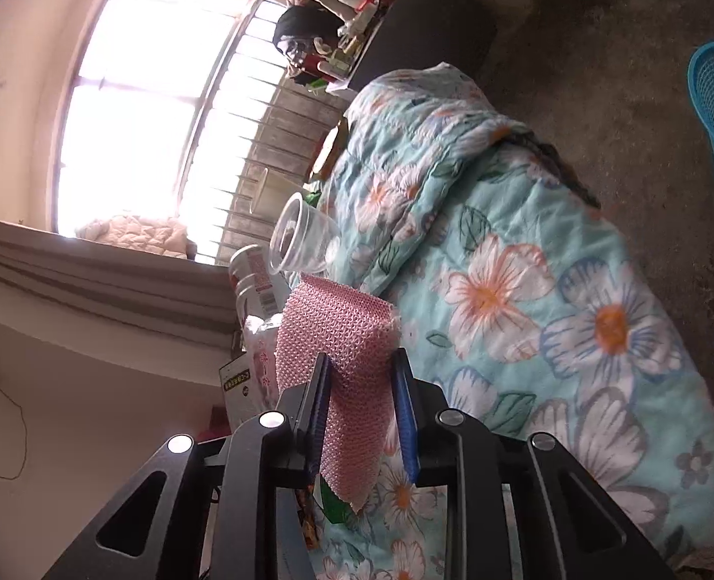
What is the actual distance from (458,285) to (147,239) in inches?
85.56

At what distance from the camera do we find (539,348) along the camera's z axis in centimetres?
11.4

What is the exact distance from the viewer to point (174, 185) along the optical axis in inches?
79.64

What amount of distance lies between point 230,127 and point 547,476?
8.001ft

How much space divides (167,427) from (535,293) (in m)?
1.74

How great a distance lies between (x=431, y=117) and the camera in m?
0.22

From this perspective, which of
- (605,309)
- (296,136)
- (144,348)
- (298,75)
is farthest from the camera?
(296,136)

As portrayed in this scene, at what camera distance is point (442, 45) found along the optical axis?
0.79 metres

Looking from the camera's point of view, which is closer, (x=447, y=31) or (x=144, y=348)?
(x=447, y=31)

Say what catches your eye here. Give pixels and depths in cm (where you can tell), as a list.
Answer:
- bed (588, 356): 9.3 cm
- pink mesh (349, 356)

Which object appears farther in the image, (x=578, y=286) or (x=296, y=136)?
(x=296, y=136)

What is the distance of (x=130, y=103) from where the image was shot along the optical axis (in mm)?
1548

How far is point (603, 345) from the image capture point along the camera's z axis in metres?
0.09

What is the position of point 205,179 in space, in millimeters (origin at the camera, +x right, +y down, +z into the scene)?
(-1177, -848, 2072)

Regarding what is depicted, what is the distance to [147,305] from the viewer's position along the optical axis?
52.62 inches

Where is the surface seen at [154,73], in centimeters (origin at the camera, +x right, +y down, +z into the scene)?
(-152.5, -161.4, 149.9)

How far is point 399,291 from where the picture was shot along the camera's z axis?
217mm

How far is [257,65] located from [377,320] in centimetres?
234.8
